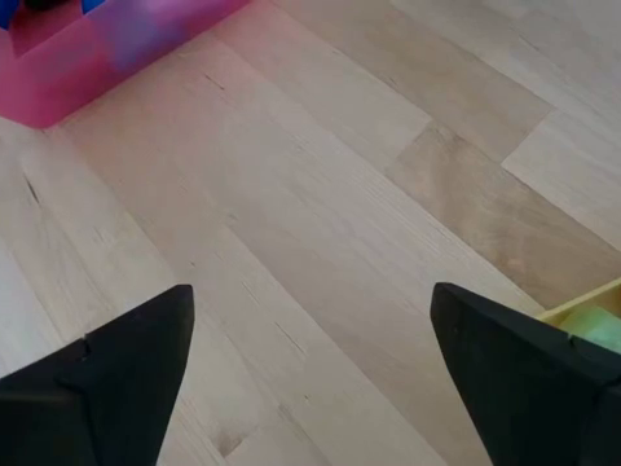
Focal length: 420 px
Query: What's the distance from the claw tips to the yellow tray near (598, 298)?
Result: ~0.181 m
